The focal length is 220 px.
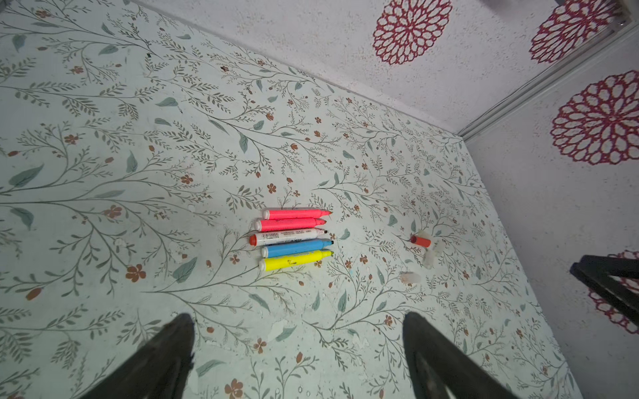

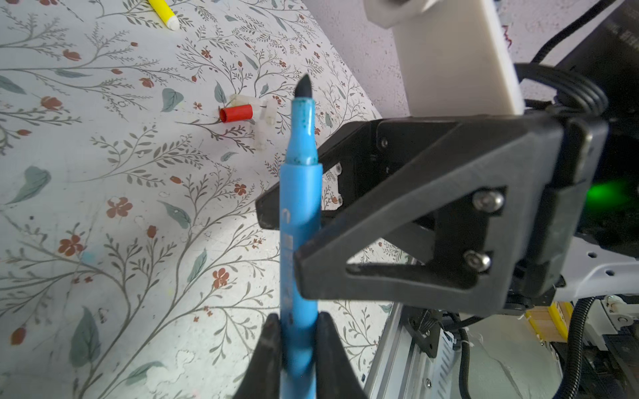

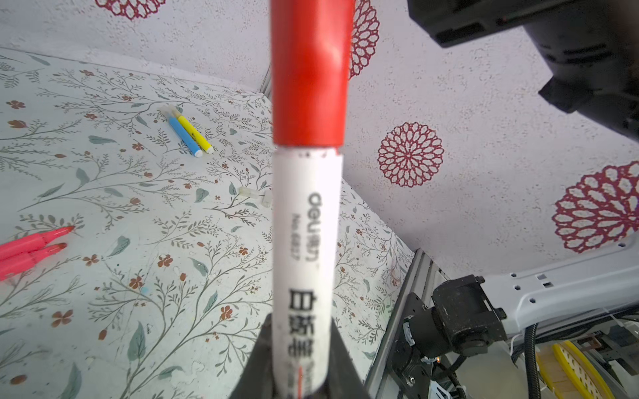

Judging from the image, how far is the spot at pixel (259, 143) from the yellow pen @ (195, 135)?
~6.6 inches
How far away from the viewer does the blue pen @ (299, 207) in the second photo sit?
~2.9 inches
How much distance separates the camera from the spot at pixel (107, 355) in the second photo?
~5.7 inches
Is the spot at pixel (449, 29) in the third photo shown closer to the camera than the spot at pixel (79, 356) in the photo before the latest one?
Yes
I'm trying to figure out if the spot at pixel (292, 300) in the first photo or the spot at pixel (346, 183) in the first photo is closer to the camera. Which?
The spot at pixel (292, 300) in the first photo
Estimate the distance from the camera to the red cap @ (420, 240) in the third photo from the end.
~18.0 inches
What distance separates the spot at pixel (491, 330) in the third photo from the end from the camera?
~17.9 inches
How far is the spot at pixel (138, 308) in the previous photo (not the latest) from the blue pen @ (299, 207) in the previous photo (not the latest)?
~6.3 inches
